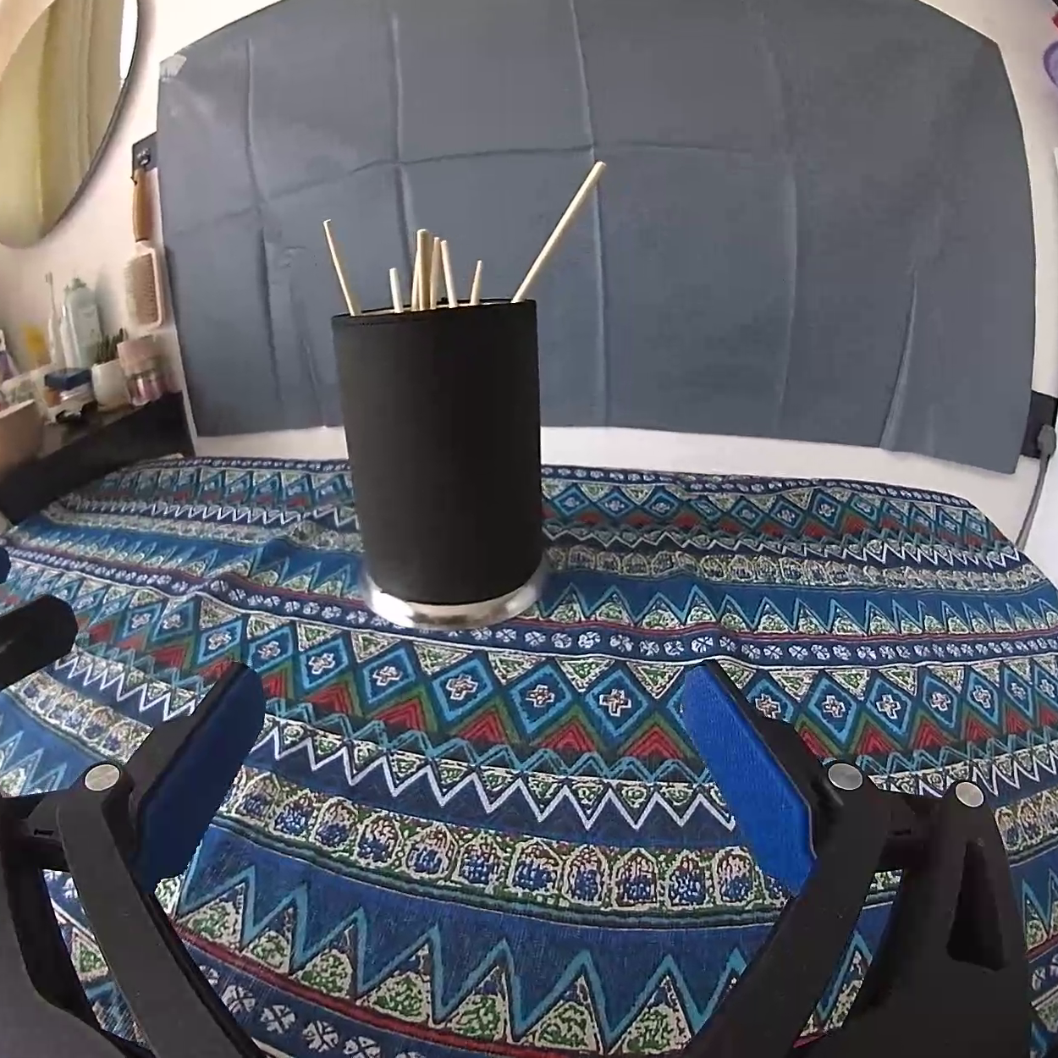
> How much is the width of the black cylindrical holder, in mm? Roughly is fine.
Roughly 99 mm
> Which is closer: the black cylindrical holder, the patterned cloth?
The patterned cloth
